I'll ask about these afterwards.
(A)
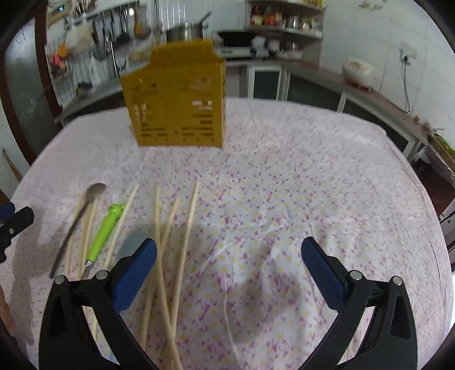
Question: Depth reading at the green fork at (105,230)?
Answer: Roughly 6.3 in

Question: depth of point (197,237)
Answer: Roughly 6.7 in

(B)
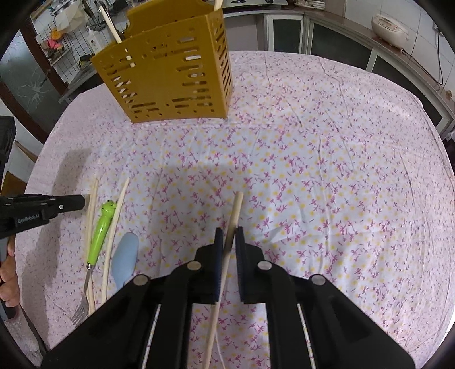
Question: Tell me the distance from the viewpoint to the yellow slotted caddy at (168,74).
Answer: Roughly 6.0 in

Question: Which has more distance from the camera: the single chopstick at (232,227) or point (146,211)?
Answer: Point (146,211)

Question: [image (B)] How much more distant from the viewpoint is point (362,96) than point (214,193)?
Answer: Roughly 1.2 in

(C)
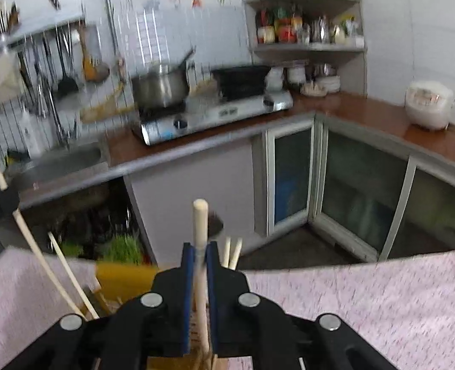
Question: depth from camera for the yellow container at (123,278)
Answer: Roughly 9.0 in

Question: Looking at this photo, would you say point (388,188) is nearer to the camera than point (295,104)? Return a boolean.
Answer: True

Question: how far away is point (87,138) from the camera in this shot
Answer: Roughly 46.3 in

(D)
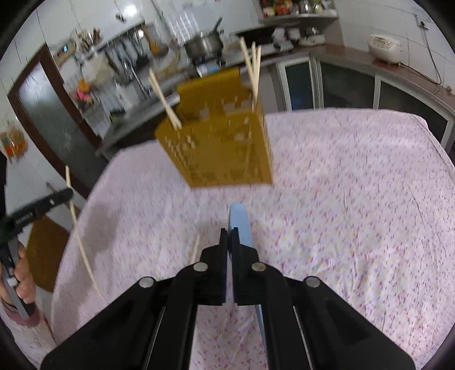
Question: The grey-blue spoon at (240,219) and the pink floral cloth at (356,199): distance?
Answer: Roughly 7.4 in

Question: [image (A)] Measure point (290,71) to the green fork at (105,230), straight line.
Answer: Roughly 53.9 in

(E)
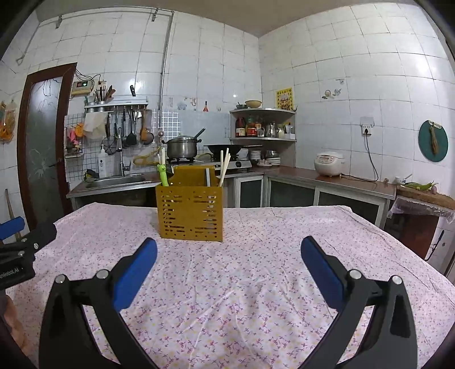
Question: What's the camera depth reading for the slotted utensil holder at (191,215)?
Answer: Roughly 15.0 in

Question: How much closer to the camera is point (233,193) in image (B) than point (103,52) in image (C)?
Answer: 36.7 in

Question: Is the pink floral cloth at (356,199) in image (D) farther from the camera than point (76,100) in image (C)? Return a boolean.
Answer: False

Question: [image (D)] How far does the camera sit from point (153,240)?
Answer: Roughly 10.7 in

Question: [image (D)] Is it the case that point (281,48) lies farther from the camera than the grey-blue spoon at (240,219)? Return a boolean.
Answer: True

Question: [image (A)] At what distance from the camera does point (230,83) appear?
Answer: Roughly 41.5 in

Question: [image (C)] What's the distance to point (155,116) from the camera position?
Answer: Roughly 39.2 in

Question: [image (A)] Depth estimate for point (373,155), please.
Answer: Roughly 10.7 in

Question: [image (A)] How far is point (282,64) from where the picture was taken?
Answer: Roughly 40.4 in

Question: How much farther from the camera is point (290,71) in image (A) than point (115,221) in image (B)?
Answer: 33.5 in

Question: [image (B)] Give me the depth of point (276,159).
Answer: Roughly 6.7 in

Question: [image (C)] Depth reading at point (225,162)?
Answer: Roughly 44.4 in

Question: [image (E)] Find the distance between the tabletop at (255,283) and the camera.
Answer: Roughly 9.9 in

